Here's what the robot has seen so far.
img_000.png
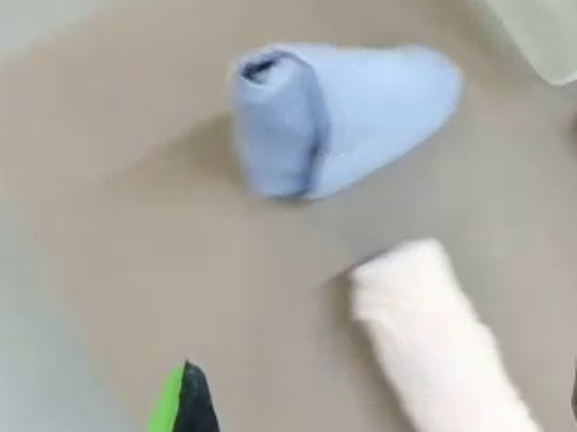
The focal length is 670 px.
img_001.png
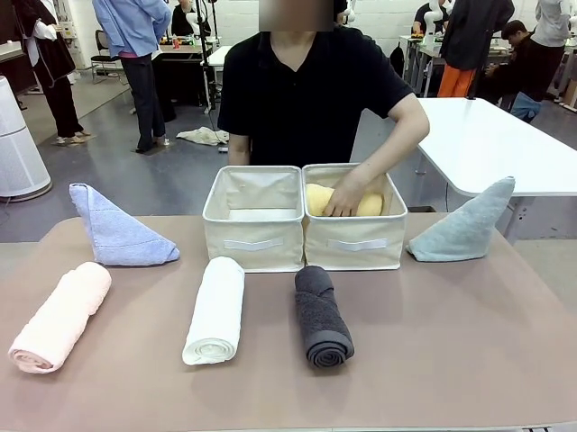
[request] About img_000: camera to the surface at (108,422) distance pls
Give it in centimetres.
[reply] 129.9 cm
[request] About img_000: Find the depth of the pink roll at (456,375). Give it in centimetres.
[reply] 44.5 cm
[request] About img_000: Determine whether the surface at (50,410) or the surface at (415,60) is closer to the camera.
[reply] the surface at (415,60)
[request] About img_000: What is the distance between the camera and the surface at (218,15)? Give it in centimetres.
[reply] 54.2 cm
